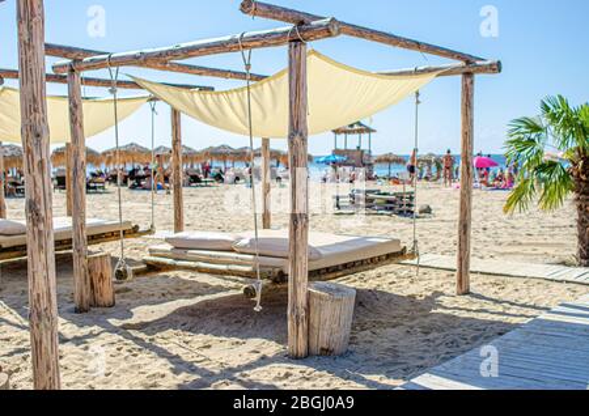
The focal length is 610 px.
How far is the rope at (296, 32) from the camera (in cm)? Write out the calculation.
Opposite edges: (302, 23), (302, 43)
Actual size ≈ 13.5 cm
Size in pixels = 43 - 23 = 20 px
Distance = focal length * actual size / size in pixels = 610 * 13.5 / 20 = 411.8 cm
